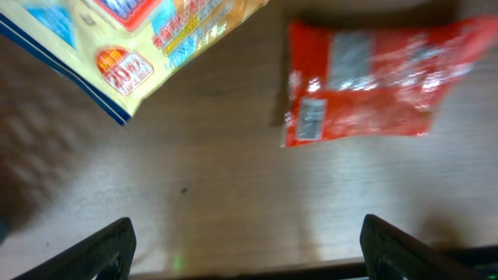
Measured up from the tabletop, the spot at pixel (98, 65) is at 2.9 cm.
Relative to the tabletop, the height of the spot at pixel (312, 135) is 2.5 cm.
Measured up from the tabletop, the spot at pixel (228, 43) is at 0.0 cm.
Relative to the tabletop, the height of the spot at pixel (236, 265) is 0.0 cm.
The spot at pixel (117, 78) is 2.6 cm above the tabletop.
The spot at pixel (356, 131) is 2.5 cm above the tabletop.
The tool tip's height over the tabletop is 16.3 cm.
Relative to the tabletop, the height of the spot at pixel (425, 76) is 3.0 cm.
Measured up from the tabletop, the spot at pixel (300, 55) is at 1.9 cm.
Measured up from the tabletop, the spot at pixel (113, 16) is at 3.6 cm.
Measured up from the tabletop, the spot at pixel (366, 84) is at 3.1 cm.
